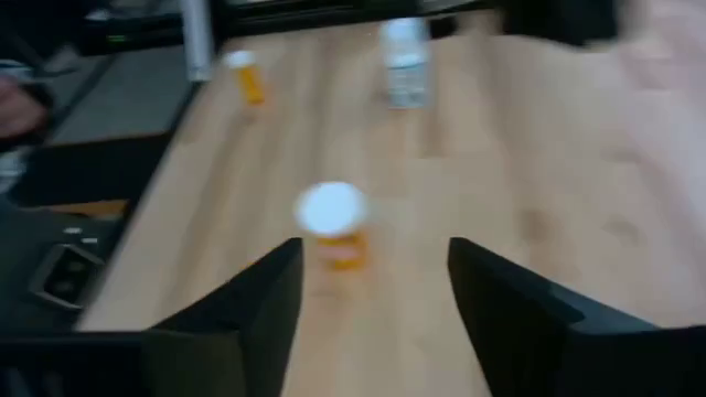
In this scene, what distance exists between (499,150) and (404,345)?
0.672 ft

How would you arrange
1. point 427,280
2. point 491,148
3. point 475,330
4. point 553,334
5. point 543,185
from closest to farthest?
point 553,334
point 475,330
point 427,280
point 543,185
point 491,148

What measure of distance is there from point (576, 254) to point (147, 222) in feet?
1.267

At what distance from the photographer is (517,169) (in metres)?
0.328

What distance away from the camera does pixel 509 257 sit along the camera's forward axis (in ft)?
0.914

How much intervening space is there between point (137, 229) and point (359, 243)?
0.231 m

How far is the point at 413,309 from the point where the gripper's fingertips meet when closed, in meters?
0.173

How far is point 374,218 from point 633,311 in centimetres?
19.7

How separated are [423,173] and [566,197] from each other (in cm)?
12.3

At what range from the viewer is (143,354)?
34 mm

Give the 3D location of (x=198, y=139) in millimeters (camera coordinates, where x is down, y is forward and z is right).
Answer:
(-71, 425, -181)

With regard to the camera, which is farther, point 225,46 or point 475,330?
point 225,46

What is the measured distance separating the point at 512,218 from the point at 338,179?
161mm

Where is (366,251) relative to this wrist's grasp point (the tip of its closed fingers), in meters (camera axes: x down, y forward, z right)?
(0.025, 0.192, 0.003)

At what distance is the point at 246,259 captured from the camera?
1.032 ft

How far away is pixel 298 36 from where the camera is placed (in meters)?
0.537

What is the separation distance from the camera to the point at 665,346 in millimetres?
44

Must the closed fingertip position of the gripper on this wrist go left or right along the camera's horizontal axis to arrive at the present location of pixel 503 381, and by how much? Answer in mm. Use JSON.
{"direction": "right", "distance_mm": 23}

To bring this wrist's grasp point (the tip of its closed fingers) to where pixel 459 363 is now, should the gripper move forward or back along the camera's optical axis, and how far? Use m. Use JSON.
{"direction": "forward", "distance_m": 0.130}

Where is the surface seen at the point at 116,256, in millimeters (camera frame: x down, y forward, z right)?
(54, 338, -222)

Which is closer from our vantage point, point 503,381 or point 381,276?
point 503,381

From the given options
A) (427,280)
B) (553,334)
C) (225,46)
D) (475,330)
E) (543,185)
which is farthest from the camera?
(225,46)

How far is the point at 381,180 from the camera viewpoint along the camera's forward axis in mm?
345

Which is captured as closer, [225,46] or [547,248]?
[547,248]

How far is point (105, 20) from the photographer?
0.594m

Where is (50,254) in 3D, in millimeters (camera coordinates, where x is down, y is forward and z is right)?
(44, 286, -242)

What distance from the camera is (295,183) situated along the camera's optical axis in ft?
1.181
